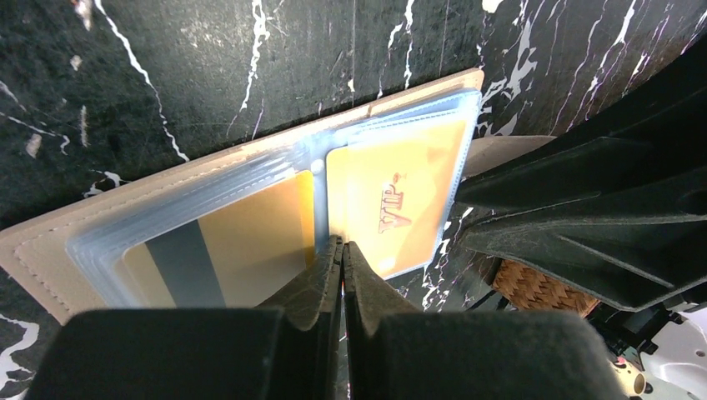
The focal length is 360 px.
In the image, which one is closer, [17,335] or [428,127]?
[17,335]

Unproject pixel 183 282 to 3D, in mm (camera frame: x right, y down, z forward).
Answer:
(-50, 24, 110)

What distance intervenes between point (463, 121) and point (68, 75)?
0.120 m

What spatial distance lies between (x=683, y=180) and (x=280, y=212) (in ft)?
0.437

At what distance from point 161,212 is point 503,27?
13.9 centimetres

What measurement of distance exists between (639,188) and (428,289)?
6.52 inches

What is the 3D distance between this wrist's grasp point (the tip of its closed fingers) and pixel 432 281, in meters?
0.136

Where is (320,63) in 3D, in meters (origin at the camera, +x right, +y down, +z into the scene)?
(-0.007, -0.039, 0.101)

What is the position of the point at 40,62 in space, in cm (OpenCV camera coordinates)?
(-5.6, -2.6, 6.5)

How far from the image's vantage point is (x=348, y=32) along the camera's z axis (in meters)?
0.100

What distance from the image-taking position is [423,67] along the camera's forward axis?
0.415ft

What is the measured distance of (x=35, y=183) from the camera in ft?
0.250

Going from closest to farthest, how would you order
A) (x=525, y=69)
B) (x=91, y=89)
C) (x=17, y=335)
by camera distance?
1. (x=91, y=89)
2. (x=17, y=335)
3. (x=525, y=69)

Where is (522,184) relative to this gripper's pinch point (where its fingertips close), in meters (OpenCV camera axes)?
(0.084, -0.027, 0.018)

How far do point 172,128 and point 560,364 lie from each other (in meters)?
0.089

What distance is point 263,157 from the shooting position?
0.103 metres

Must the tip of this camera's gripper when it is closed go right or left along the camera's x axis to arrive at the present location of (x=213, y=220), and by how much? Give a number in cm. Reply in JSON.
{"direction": "left", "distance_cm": 3.6}

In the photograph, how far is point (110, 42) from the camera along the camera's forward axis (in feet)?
0.229

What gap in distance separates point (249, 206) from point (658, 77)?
0.161 m

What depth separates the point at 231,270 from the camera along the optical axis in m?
0.118

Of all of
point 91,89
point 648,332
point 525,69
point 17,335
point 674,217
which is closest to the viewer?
point 91,89

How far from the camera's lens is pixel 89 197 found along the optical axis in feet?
0.277

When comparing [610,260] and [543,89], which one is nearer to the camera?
[610,260]

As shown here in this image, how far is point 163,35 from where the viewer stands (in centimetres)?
7.5

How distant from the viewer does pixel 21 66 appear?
0.064 m

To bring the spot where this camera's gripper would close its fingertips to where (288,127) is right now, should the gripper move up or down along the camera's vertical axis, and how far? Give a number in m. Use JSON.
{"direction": "up", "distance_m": 0.040}

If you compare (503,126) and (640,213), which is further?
(503,126)
